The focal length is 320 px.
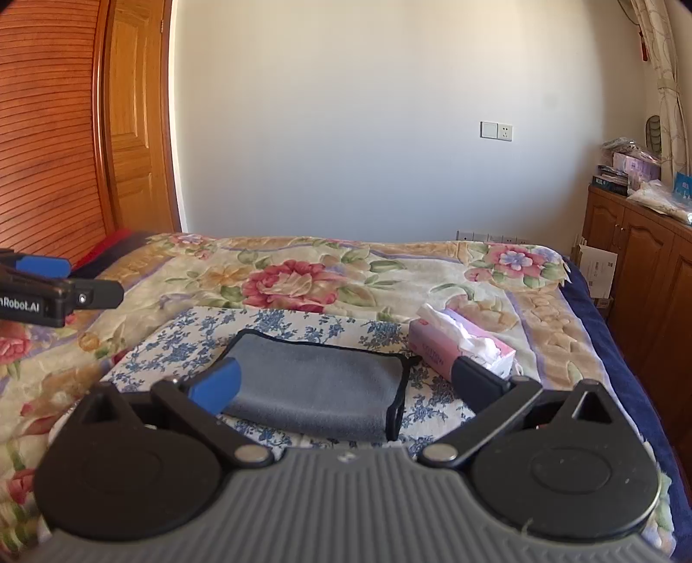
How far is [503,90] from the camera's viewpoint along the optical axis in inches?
50.60

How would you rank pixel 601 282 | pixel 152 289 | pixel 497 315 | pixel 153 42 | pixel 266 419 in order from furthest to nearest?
pixel 153 42, pixel 601 282, pixel 152 289, pixel 497 315, pixel 266 419

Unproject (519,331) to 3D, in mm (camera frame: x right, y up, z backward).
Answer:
(357, -101, -593)

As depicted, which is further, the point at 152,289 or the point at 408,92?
the point at 408,92

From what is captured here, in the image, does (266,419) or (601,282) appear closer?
(266,419)

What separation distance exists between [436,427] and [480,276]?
55.0cm

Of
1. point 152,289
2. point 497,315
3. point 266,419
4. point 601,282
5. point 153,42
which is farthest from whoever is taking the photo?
point 153,42

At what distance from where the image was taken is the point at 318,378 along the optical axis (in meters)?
0.463

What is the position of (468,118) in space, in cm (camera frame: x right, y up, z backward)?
(61.7, 84.2, -140.5)

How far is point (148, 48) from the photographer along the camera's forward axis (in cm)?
129.2

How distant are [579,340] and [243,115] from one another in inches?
74.76

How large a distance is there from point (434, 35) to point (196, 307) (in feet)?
5.373

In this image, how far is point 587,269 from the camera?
4.149ft

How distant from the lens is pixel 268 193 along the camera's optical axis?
181.5 cm

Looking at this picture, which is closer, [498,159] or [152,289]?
[152,289]

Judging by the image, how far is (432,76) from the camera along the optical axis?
1345 mm

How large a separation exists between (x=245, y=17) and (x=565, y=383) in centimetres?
218.5

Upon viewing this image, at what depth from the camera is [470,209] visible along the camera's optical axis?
5.278ft

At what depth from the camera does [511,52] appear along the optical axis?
117.1cm

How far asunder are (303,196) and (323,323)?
1314 mm

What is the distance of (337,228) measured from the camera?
1820mm

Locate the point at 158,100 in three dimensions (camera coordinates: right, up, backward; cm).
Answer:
(-119.8, 116.2, -152.7)

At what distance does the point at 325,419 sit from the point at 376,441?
0.068 meters
